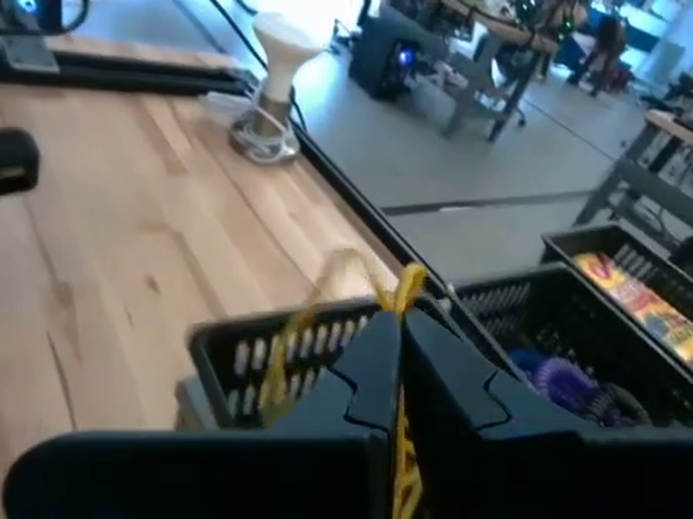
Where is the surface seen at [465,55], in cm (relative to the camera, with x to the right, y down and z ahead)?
(82.7, -141.8, 322.8)

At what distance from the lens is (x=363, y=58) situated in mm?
3541

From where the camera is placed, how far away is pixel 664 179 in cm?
269.9

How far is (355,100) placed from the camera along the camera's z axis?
11.068 ft

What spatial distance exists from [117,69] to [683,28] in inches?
182.26

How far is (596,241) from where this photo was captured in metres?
0.36

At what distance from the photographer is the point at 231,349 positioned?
0.17 metres

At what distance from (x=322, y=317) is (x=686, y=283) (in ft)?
0.97

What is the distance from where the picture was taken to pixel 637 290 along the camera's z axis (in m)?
0.34

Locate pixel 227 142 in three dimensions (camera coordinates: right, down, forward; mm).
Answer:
(-161, -160, 647)

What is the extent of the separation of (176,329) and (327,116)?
9.076 feet

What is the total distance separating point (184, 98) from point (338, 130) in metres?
2.29

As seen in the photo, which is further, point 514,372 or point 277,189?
point 277,189

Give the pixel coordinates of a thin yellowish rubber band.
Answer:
(406, 296)

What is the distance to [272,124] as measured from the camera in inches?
24.75

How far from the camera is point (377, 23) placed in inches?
132.12

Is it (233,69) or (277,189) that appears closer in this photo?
(277,189)

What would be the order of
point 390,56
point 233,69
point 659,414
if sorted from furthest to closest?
point 390,56
point 233,69
point 659,414
